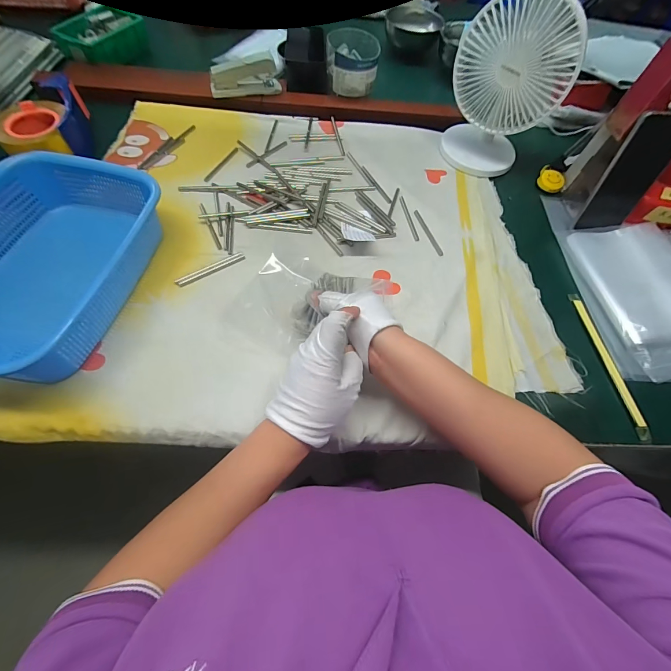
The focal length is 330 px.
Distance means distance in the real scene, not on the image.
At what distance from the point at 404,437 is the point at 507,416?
11.1 centimetres

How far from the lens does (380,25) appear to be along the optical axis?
77.6cm

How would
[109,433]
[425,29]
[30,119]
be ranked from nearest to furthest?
[109,433] → [30,119] → [425,29]

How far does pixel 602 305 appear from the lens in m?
0.457

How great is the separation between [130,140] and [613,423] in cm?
80.1

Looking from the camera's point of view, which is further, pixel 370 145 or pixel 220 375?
pixel 370 145

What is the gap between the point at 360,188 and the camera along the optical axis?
537 millimetres

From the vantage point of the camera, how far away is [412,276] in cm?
46.1

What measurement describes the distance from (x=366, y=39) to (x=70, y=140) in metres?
0.531

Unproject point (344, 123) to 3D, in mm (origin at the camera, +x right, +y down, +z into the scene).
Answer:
(16, -389, 602)

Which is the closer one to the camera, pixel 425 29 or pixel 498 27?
pixel 498 27

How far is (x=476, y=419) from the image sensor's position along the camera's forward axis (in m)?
0.291

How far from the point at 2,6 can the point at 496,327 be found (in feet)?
3.629

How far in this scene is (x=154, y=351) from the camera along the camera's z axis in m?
0.373

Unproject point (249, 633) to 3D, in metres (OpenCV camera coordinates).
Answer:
(-0.044, 0.151, 0.166)

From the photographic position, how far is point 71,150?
490mm

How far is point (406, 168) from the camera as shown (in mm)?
562

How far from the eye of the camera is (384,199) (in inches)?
20.77

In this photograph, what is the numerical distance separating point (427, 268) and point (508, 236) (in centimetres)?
15.5

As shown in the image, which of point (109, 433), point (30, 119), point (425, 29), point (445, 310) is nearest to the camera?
point (109, 433)

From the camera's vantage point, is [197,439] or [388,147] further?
[388,147]

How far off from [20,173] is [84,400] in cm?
29.3

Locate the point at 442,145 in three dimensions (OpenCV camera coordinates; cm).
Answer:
(19.3, -34.1, 58.8)
